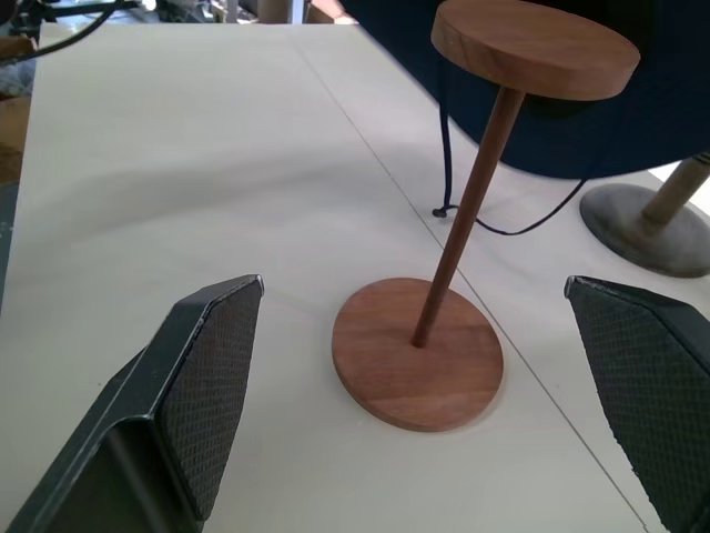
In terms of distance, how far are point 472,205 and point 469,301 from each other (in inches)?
5.78

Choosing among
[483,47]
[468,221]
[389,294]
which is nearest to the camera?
[483,47]

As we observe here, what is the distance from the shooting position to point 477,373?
0.32 meters

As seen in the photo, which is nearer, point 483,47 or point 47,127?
point 483,47

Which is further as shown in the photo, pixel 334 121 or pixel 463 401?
pixel 334 121

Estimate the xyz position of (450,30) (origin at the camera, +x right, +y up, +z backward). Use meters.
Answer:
(0.041, 0.094, -0.173)

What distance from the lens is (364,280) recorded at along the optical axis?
386mm

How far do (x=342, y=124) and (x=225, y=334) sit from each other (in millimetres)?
528

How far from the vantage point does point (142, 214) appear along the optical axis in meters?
0.41

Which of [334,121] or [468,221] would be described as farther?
[334,121]

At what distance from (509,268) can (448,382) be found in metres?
0.16

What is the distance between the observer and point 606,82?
0.16 meters

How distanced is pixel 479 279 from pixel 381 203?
130 millimetres

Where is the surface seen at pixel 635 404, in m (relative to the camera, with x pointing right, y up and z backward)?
(0.051, -0.025, -0.078)

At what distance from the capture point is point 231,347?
8.3cm

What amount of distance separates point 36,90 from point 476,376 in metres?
0.61

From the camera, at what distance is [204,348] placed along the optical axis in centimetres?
7.0

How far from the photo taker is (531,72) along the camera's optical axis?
0.530 ft

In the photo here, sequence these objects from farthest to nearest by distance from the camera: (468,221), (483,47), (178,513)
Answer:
(468,221) > (483,47) > (178,513)

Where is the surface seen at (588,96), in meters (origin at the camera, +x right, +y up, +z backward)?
(0.091, 0.065, -0.165)

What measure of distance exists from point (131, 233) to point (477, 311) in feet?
1.02

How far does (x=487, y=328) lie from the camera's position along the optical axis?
35.1 centimetres

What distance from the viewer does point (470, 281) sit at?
0.40 metres
